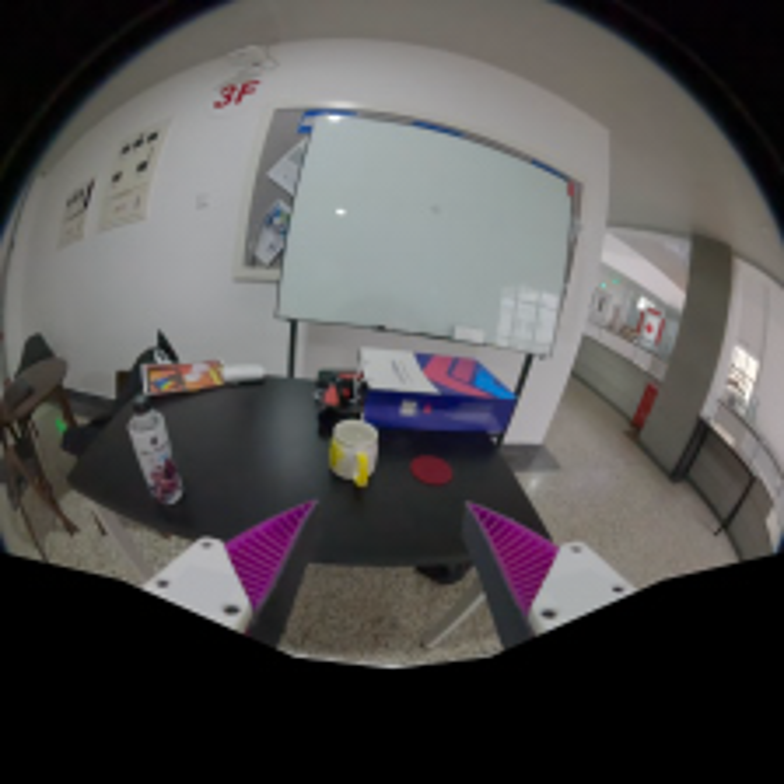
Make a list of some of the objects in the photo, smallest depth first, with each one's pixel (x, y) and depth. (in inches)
1. clear plastic bottle: [148, 435], 12.7 in
2. white and yellow mug: [355, 442], 23.9 in
3. red round coaster: [432, 470], 24.7 in
4. orange book: [159, 379], 28.0 in
5. blue cardboard box: [404, 390], 28.3 in
6. whiteboard: [404, 229], 41.0 in
7. paper poster: [285, 173], 45.6 in
8. paper poster: [271, 239], 51.7 in

